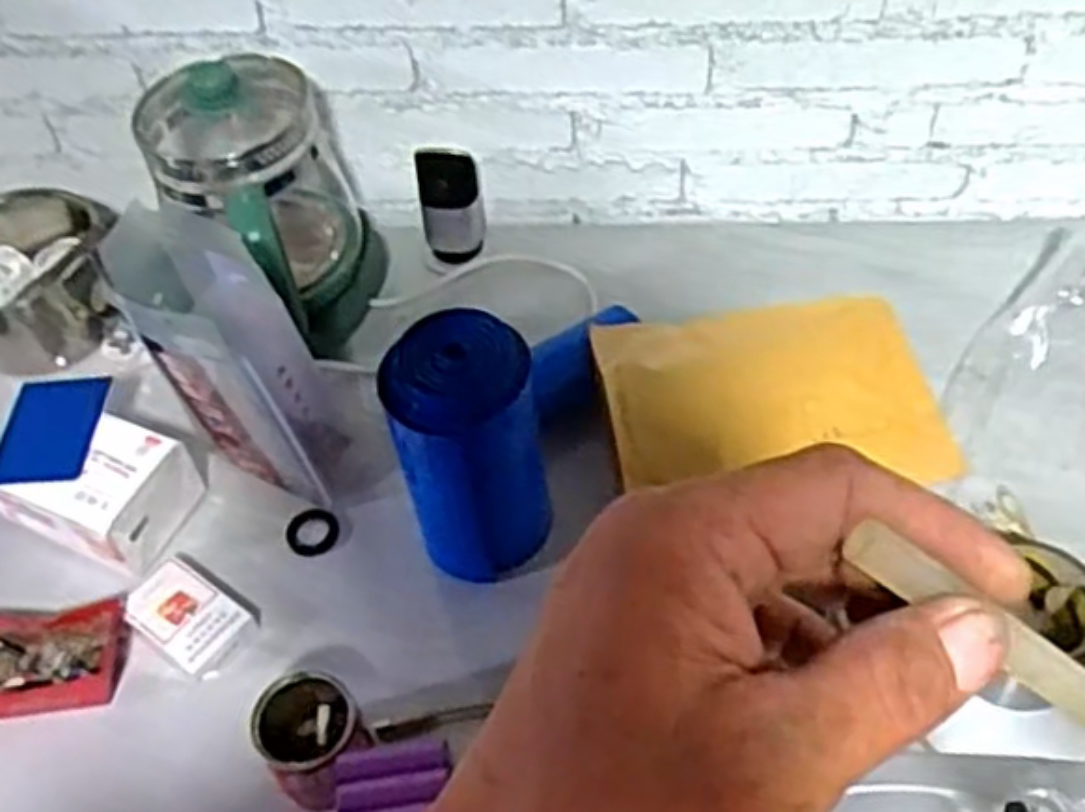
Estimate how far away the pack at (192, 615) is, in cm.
79.8
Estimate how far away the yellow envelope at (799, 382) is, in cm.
86.4
